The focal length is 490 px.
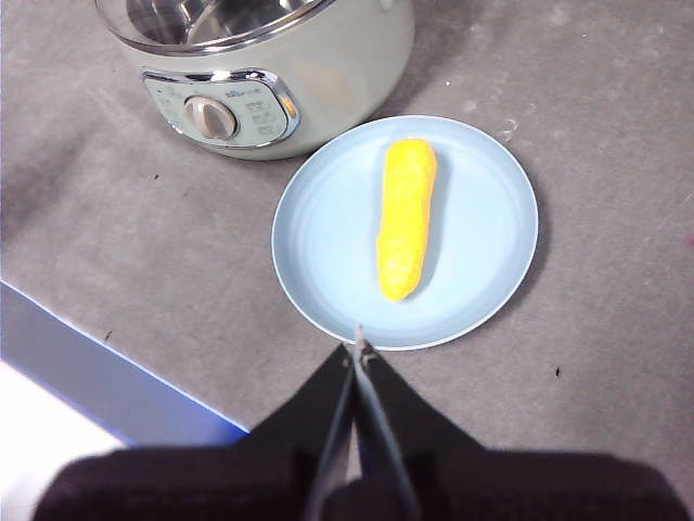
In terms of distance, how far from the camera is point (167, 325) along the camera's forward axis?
0.40 meters

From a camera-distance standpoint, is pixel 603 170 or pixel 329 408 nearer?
pixel 329 408

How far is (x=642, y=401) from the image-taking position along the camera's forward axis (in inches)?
11.96

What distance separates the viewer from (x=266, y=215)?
0.43 meters

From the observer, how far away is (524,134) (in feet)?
1.34

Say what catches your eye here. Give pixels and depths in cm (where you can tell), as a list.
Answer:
- plate [316,228]: 40.5 cm
- steamer [316,77]: 36.1 cm
- corn [406,216]: 35.6 cm
- blue strip [98,380]

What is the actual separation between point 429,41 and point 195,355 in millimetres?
362

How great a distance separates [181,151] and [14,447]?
288mm

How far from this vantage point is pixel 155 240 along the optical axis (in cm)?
44.0

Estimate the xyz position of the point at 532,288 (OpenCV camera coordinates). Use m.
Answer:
(0.126, 0.021, 0.349)

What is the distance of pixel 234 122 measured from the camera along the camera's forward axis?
37.2cm

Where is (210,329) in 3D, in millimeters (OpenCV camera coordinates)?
(-115, 56, 389)

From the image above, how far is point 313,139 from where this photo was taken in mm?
411

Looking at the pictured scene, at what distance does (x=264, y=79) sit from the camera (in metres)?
0.34

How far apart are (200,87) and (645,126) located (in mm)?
343

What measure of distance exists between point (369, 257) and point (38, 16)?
1.976 ft

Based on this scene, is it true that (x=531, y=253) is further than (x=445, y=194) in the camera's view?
No

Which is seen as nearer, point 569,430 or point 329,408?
point 329,408
